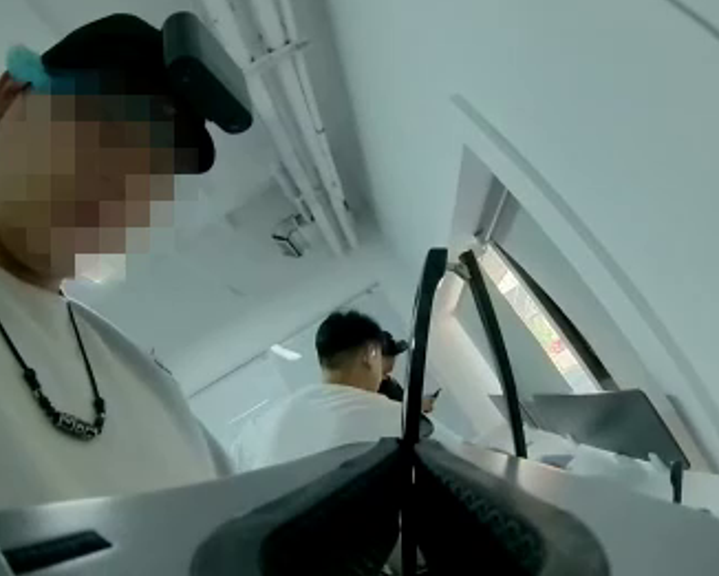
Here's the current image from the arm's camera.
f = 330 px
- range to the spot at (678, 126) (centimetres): 31
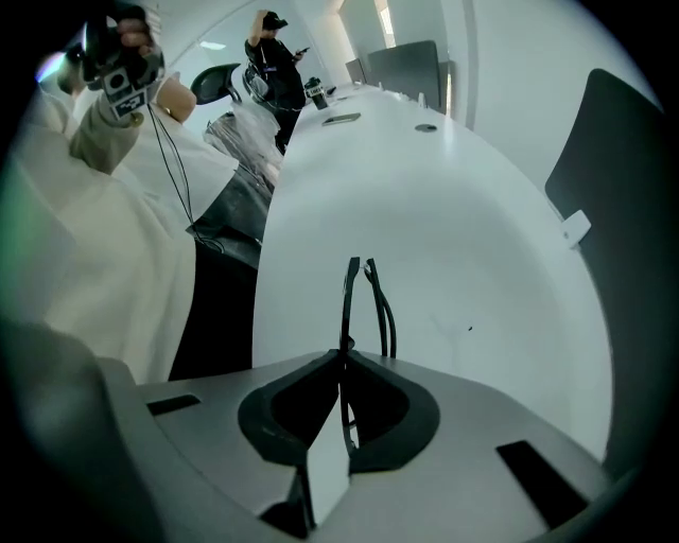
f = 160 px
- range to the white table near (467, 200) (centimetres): 21
